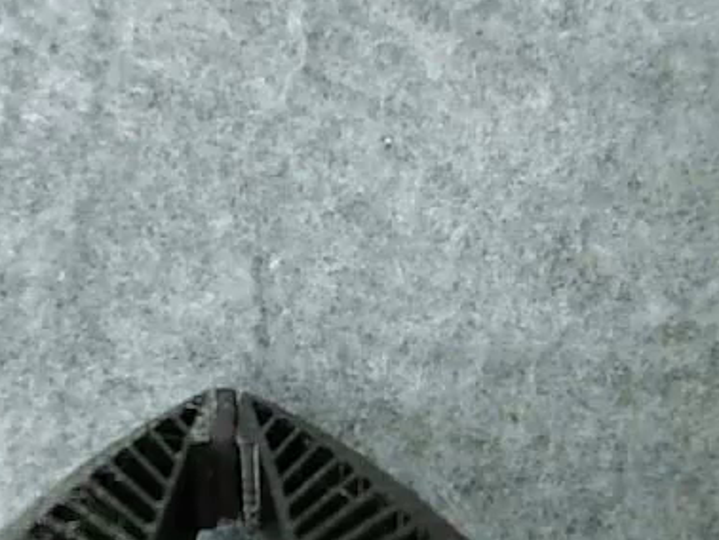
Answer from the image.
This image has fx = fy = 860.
What's the distance from my viewpoint to pixel (600, 461), in metres? Around 0.130 meters.
Measure how far pixel (299, 109) and pixel (411, 221) are from each other. [metres] Around 0.025 meters.
Quick one: depth of pixel (267, 147), in metres? Around 0.136 meters.
Let me know the depth of pixel (299, 109). [metres] Around 0.138 meters.
In this picture, how far from the camera is pixel (208, 413), in metres? Around 0.117 meters.
From this vantage point, how far off is pixel (411, 221), in metres? Around 0.136 meters.
Tell me how far into the scene pixel (145, 38) sits, measured from the camera. [metres] Around 0.138 meters.
